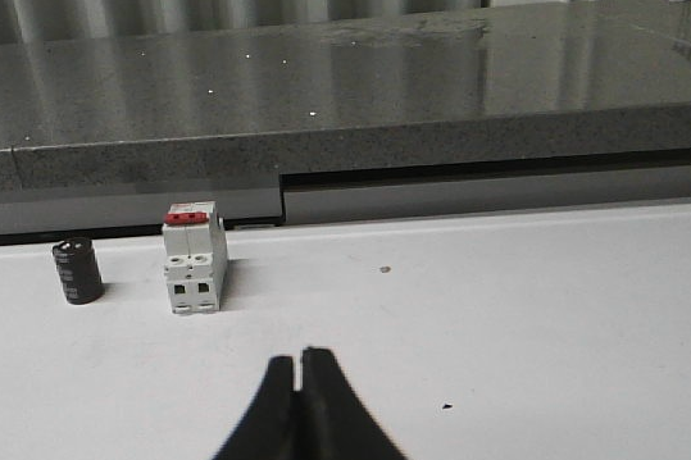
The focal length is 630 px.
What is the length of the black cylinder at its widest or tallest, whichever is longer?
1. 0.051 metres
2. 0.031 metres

1

